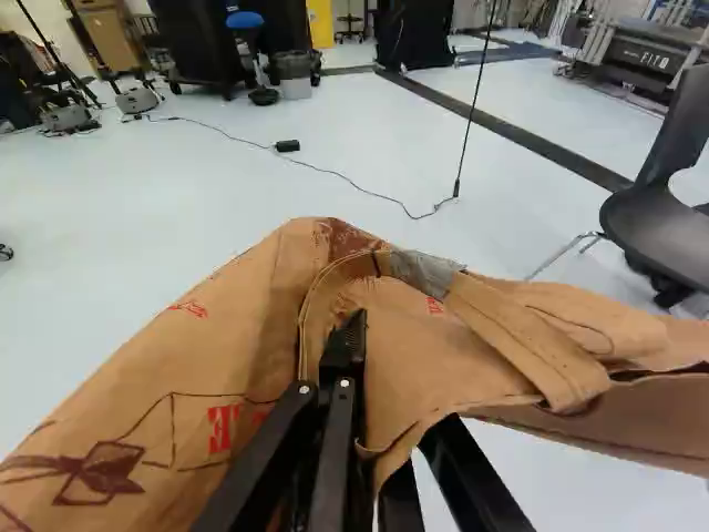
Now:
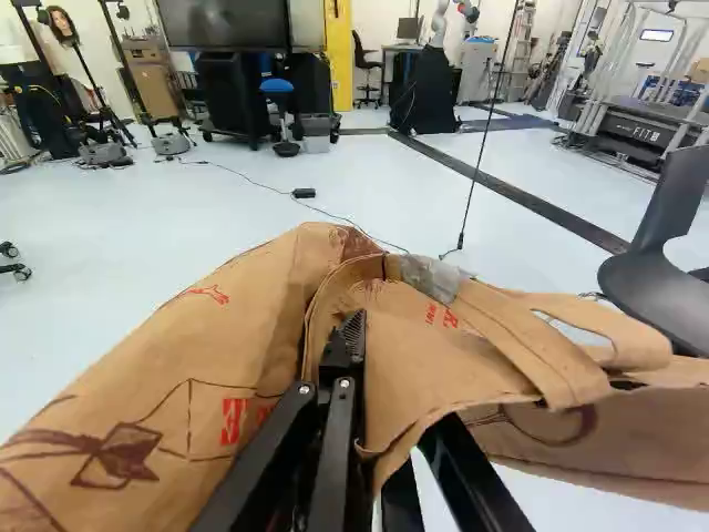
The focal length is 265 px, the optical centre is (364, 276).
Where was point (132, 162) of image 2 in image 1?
[98, 124]
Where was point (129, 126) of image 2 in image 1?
[90, 85]
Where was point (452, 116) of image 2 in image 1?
[446, 48]
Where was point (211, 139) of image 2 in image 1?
[179, 91]
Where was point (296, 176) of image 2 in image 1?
[276, 127]
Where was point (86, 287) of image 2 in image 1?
[71, 262]
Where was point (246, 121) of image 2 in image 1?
[215, 67]
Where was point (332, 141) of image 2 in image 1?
[314, 83]
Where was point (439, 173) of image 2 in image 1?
[432, 115]
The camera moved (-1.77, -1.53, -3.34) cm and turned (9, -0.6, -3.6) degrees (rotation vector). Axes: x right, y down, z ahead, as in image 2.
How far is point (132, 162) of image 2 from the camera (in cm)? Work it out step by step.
In image 1: (98, 124)
Lens distortion: too large to triangulate
Estimated depth ≈ 299.7 cm
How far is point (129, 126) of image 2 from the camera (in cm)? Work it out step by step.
In image 1: (90, 85)
Lens distortion: too large to triangulate
Estimated depth ≈ 424.9 cm
